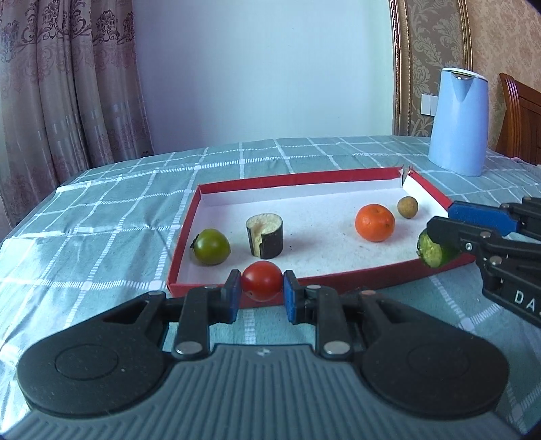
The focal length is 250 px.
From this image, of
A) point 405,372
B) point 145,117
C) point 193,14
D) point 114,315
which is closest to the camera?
point 405,372

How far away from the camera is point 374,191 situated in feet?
1.176

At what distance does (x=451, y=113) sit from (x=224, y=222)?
1.710ft

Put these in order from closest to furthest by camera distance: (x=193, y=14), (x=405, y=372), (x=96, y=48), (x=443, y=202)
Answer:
1. (x=405, y=372)
2. (x=443, y=202)
3. (x=96, y=48)
4. (x=193, y=14)

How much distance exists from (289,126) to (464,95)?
2.772ft

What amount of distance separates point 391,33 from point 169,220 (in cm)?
114.1

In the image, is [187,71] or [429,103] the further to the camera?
[187,71]

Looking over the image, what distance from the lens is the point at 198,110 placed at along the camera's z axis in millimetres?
1153

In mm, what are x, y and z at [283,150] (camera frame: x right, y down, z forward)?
(46, -146, 566)

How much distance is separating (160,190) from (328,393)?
43.5 cm

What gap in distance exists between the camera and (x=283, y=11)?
848mm

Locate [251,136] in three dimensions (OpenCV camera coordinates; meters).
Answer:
(-0.059, -0.375, 1.186)

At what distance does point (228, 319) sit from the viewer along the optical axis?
102mm

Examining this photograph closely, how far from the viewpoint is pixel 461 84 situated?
0.344m

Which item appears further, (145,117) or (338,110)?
(145,117)

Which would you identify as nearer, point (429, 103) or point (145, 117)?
point (429, 103)

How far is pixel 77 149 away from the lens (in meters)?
0.761

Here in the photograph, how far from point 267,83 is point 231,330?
43.32 inches

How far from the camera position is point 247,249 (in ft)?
0.874

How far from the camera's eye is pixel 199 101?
1127 mm

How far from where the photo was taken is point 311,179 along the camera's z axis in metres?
0.352

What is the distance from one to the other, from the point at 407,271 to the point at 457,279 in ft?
0.243

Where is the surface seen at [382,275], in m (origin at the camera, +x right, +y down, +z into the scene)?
(0.099, 0.050, 0.187)
